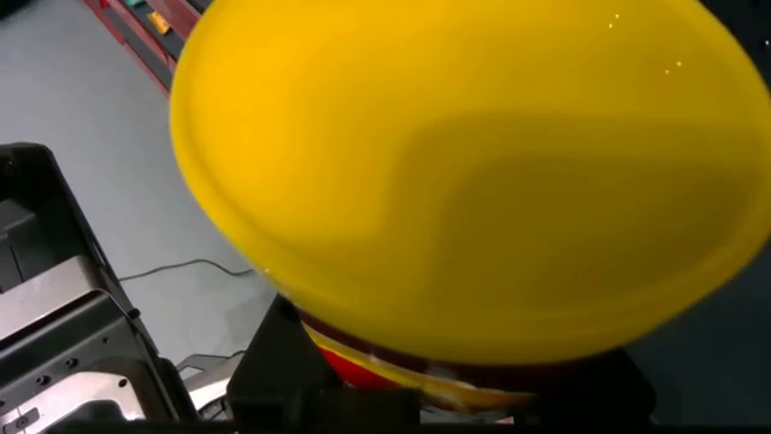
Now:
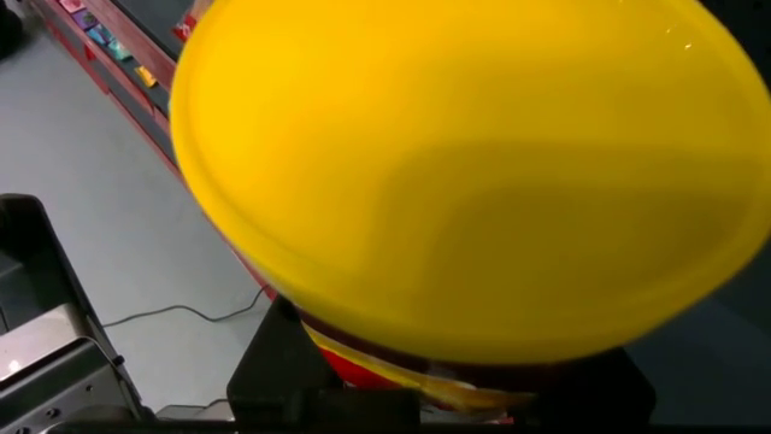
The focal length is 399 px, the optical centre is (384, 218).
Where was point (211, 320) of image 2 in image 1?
[232, 274]
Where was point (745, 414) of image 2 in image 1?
out of view
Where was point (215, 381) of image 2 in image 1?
[236, 331]
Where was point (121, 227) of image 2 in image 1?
[142, 181]
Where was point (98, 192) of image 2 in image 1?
[118, 146]
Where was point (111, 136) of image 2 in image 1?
[129, 89]
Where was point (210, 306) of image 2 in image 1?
[230, 261]
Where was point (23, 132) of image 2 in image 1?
[43, 84]
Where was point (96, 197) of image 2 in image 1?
[117, 151]
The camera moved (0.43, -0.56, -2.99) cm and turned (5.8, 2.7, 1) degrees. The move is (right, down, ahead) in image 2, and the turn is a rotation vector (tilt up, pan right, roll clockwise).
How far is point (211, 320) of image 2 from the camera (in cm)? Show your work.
In image 1: (232, 274)
Lens distortion: small
Without the rotation = (232, 274) rotated by (-5.8, -2.7, -1) degrees = (208, 320)
Parallax in x = 208 − 211 = -3 px, too small to triangulate
Estimated depth ≈ 123.1 cm
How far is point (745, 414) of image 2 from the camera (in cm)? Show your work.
In image 1: out of view, so can't triangulate
Estimated depth ≈ 23.3 cm
